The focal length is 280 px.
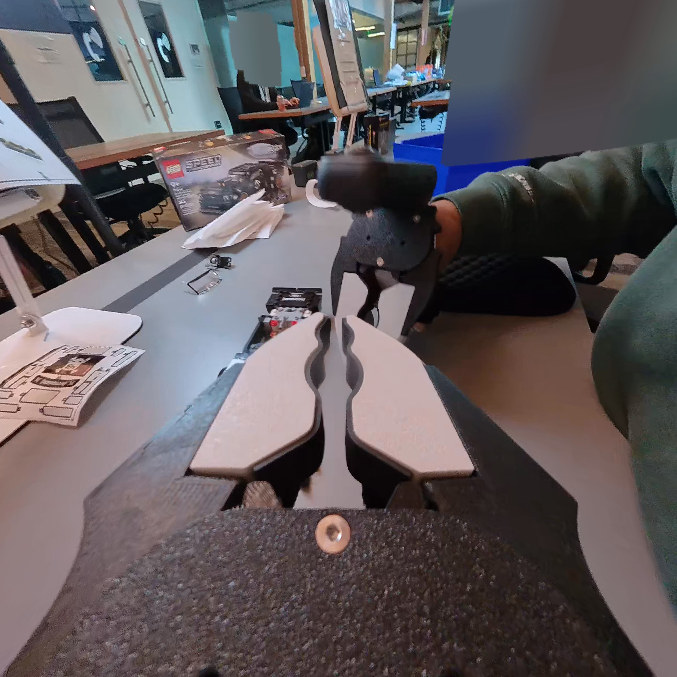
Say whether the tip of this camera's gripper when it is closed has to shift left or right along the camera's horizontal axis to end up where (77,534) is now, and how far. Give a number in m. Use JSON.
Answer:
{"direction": "left", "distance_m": 0.177}

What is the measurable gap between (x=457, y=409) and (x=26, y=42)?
18.074 ft

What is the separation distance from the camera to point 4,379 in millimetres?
294

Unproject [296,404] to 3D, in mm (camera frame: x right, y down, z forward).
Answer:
(-12, 18, 79)

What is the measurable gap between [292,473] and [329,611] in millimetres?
31

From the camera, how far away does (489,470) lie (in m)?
0.064

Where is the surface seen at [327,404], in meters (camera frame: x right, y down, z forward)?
(-0.010, 0.060, 0.257)

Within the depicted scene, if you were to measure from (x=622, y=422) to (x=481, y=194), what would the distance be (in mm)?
219

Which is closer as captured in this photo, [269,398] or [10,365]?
[269,398]

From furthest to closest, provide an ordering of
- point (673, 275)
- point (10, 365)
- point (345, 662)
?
point (10, 365), point (673, 275), point (345, 662)

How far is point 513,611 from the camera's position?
41mm

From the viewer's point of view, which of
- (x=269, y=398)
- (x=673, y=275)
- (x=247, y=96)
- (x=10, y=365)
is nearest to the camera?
(x=269, y=398)

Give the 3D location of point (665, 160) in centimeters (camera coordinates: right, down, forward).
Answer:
(29.6, -16.1, 25.7)

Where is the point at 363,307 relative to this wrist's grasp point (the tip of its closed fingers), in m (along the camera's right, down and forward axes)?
(0.023, -0.018, 0.108)

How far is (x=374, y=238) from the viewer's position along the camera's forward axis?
0.235 m

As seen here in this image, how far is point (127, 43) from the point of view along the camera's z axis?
3.848m

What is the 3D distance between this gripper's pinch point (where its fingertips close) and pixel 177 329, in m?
0.297

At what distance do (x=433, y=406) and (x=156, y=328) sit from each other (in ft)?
1.276

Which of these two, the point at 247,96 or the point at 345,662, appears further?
the point at 247,96

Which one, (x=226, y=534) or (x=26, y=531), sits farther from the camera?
(x=26, y=531)

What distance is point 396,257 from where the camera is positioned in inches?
8.91

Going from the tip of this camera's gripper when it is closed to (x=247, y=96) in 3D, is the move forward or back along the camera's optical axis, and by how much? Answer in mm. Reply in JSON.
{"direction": "forward", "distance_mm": 2844}

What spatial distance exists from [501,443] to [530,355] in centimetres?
25.5

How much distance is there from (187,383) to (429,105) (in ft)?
9.620

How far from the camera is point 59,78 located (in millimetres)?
3335

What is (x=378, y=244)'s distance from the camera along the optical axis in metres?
0.233

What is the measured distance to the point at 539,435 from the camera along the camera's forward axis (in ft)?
0.716
